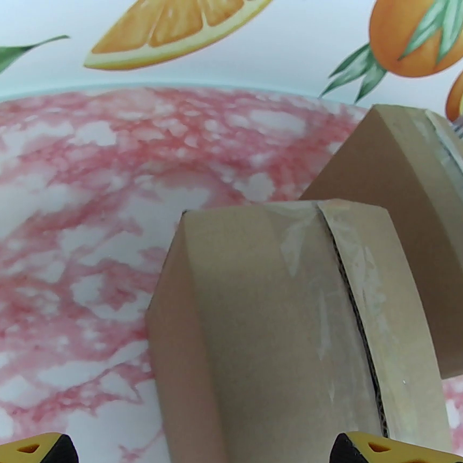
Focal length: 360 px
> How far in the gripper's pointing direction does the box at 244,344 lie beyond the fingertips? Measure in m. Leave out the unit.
0.056
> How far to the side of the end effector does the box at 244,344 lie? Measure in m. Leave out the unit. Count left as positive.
-0.025
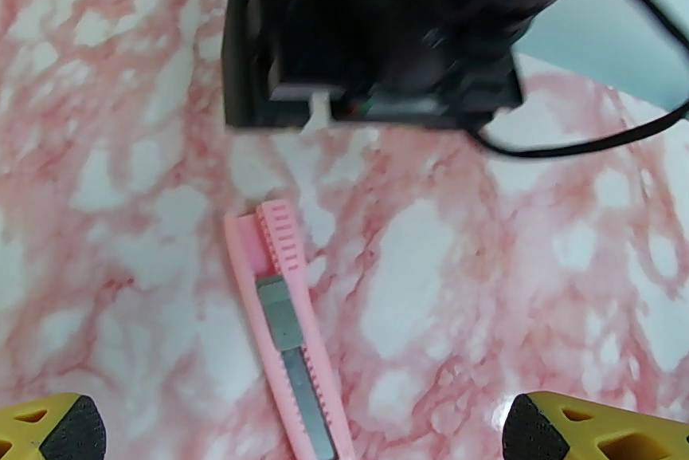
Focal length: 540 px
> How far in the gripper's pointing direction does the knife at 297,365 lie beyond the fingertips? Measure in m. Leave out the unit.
0.099
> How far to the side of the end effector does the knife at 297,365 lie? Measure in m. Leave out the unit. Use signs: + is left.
-0.008
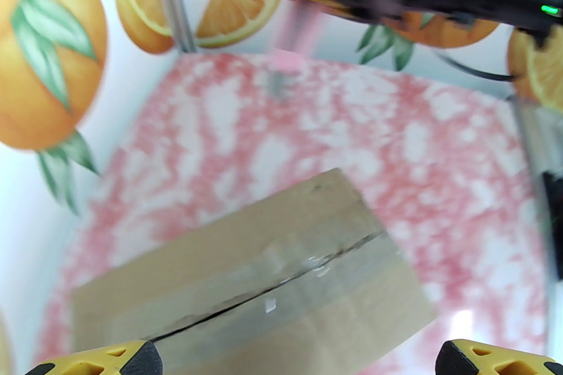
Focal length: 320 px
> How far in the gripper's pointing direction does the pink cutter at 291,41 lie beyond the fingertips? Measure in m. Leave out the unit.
0.159
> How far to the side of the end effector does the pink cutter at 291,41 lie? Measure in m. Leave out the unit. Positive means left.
-0.008
